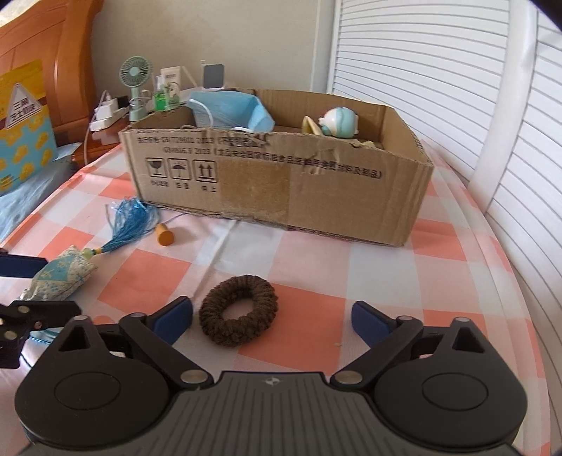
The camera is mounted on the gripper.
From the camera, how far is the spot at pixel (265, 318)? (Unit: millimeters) The spot at pixel (265, 318) sits about 142 mm away.
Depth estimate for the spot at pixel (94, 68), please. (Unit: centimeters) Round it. Estimated at 65 cm.
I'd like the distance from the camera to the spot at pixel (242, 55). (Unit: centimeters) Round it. About 77 cm from the camera.
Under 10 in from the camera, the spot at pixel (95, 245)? Yes
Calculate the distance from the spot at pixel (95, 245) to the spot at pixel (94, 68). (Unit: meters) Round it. That's roughly 0.95 m.
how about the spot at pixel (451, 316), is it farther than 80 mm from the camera Yes
